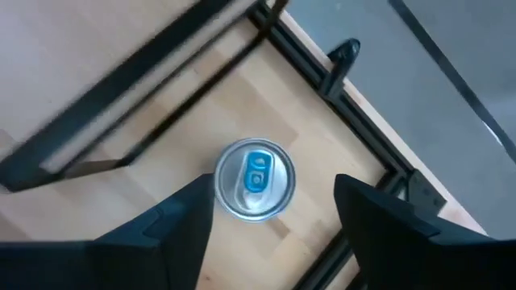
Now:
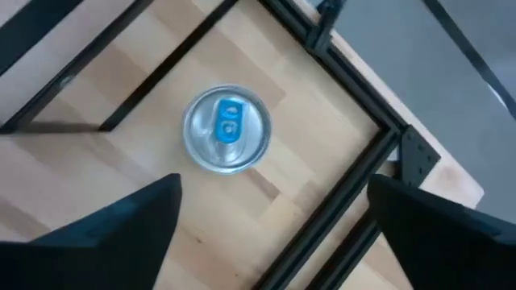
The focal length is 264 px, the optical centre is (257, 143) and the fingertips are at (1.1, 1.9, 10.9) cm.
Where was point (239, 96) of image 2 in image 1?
[266, 148]
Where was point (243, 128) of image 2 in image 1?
[270, 178]
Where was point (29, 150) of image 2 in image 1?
[58, 188]
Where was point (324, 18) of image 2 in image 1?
[337, 67]
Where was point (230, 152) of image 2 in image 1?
[256, 201]
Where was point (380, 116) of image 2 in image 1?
[388, 160]
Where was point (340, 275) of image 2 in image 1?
out of view
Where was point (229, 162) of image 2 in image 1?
[254, 210]
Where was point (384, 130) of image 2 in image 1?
[391, 173]
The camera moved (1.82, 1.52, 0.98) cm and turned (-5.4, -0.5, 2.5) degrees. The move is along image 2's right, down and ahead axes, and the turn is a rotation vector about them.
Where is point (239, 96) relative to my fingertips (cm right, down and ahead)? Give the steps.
Match in image 1: (266, 148)
Lens distortion: small
Corrected for the turn = (266, 148) rotated by (5.4, 0.5, -2.5) degrees = (268, 123)
Parallax in x = 268 - 239 = 29 px
Pixels from centre = 268 - 257 = 11 px
Depth = (focal length × move right - pixels from centre × move ahead) / parallax = (264 × 1.82 - 11 × 0.98) / 29 = (480.48 - 10.78) / 29 = 469.7 / 29 = 16.2 cm
Right of the camera = (x - centre x) × depth / focal length = (239 - 257) × 16.2 / 264 = -1.1 cm
Down from the camera = (y - centre y) × depth / focal length = (96 - 143) × 16.2 / 264 = -2.9 cm
Offset = (right, down, depth) - fingertips = (-1.1, -2.9, 16.2) - (1.1, 1.9, 10.9) = (-2.2, -4.8, 5.3) cm
Between the fingers? no
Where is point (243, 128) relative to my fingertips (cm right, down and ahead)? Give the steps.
Match in image 1: (270, 178)
Lens distortion: small
Corrected for the turn = (270, 178) rotated by (5.4, 0.5, -2.5) degrees = (273, 152)
Parallax in x = 273 - 243 = 30 px
Pixels from centre = 273 - 257 = 16 px
Depth = (focal length × move right - pixels from centre × move ahead) / parallax = (264 × 1.82 - 16 × 0.98) / 30 = (480.48 - 15.68) / 30 = 464.8 / 30 = 15.5 cm
Right of the camera = (x - centre x) × depth / focal length = (243 - 257) × 15.5 / 264 = -0.8 cm
Down from the camera = (y - centre y) × depth / focal length = (128 - 143) × 15.5 / 264 = -0.9 cm
Offset = (right, down, depth) - fingertips = (-0.8, -0.9, 15.5) - (1.1, 1.9, 10.9) = (-1.9, -2.8, 4.6) cm
Between the fingers? no
